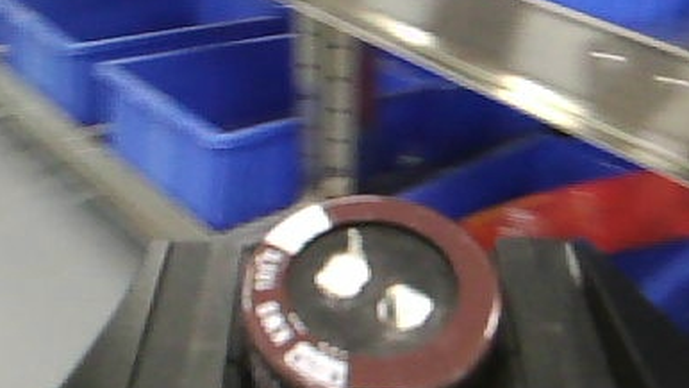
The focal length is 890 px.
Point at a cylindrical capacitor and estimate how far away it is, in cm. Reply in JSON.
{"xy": [370, 299], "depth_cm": 10.5}
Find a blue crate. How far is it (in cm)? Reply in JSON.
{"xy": [191, 92], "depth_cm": 166.3}
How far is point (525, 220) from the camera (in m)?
1.289
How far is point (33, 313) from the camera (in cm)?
178.4
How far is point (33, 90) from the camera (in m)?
1.792
